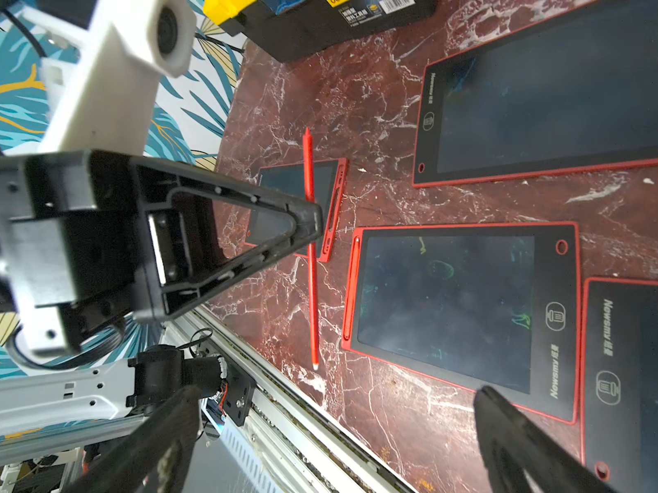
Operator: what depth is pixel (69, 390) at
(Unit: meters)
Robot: ~0.341 meters
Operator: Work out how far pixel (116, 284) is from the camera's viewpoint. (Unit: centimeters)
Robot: ~11.2 centimeters
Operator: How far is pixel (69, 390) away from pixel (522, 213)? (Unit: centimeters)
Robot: ~53.1 centimeters
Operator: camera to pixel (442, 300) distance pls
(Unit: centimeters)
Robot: ~27.7 centimeters
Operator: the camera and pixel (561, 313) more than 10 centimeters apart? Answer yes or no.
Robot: Yes
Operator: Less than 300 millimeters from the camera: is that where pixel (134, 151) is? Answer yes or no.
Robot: Yes
